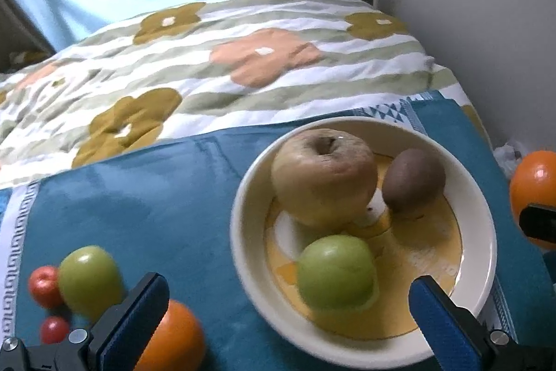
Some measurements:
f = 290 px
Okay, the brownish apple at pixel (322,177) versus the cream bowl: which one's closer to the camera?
brownish apple
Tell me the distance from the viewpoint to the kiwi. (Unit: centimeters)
19.7
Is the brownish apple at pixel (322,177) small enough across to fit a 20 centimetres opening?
yes
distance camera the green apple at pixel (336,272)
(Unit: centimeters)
14.7
